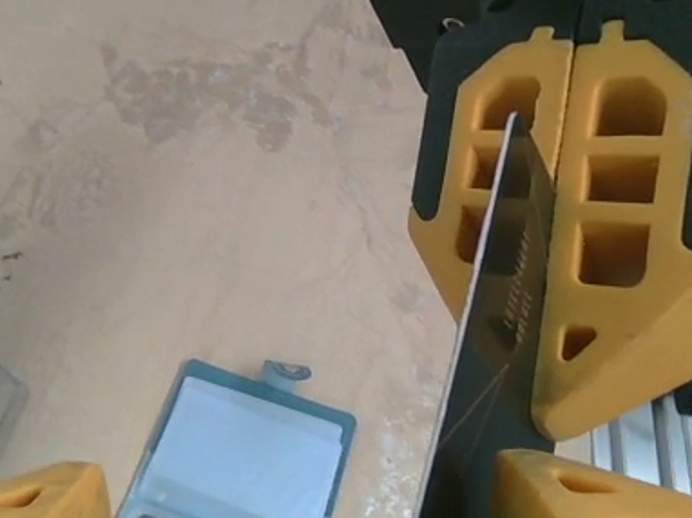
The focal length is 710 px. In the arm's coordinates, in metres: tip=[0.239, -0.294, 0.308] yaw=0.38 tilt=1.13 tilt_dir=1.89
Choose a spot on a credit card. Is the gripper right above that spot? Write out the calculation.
Credit card: pixel (484, 341)
Spot straight below the gripper: below the image
Error right in the image ≈ 0.023 m
Error up in the image ≈ 0.015 m
Image right, in the arm's axes = (cos(yaw), sin(yaw)) = (cos(0.38), sin(0.38)) = (0.929, 0.371)
Image up, in the arm's axes = (-sin(yaw), cos(yaw)) = (-0.371, 0.929)
Move = error right × image right + error up × image up = 0.023 × (0.929, 0.371) + 0.015 × (-0.371, 0.929) = (0.016, 0.022) m
Goal = tip + move = (0.239, -0.294) + (0.016, 0.022) = (0.255, -0.272) m
Length of the move = √(0.016² + 0.022²) = 0.027 m
Lined up (within 0.02 m)? 0.027 ≥ 0.02, so no
